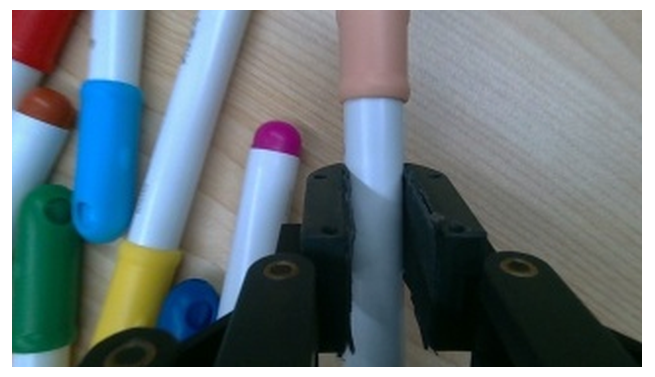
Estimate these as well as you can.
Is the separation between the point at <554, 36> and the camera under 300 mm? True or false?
true
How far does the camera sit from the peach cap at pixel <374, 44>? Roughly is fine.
87 mm
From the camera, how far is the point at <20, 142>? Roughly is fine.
125 mm
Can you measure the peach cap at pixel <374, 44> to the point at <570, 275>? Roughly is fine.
95 mm
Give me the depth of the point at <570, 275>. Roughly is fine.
129 mm
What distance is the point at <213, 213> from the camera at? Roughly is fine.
135 mm
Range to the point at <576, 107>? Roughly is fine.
130 mm
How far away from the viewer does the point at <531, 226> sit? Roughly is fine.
130 mm
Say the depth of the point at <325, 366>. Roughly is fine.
128 mm
